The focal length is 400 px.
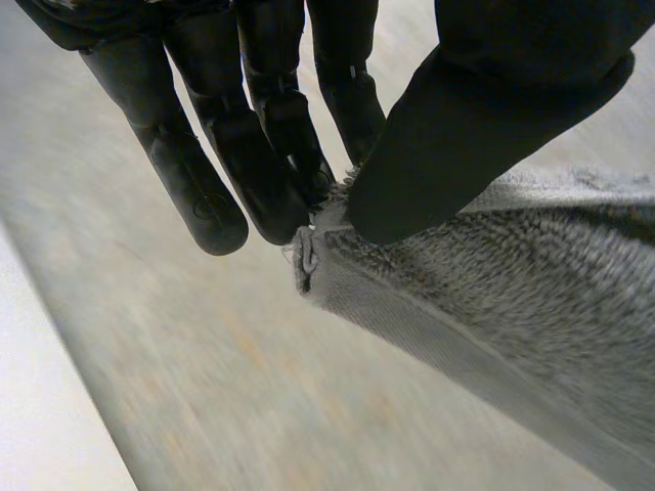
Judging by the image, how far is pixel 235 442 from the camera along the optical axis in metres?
0.531

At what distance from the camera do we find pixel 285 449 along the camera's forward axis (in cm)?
52.2

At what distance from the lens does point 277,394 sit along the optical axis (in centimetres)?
54.2

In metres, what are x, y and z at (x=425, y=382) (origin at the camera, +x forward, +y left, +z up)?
(0.526, -0.127, -0.175)

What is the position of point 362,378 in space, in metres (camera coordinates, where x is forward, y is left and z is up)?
(0.536, -0.046, -0.174)

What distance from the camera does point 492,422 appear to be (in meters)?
0.503

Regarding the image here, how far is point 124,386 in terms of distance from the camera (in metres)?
0.564

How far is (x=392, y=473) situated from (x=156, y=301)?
403mm

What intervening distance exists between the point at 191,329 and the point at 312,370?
18.4cm

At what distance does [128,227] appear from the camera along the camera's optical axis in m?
0.624

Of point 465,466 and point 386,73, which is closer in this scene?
point 465,466

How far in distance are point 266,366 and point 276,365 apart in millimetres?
14

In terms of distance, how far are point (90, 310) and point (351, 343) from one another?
0.391 meters

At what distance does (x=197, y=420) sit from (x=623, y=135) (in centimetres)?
74.2

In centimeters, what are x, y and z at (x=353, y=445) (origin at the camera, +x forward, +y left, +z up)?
(51.4, -3.2, -25.3)

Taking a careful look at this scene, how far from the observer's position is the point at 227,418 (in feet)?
1.771

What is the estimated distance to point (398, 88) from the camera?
0.652 m

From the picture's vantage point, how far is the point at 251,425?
21.05 inches

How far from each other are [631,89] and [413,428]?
0.606 metres
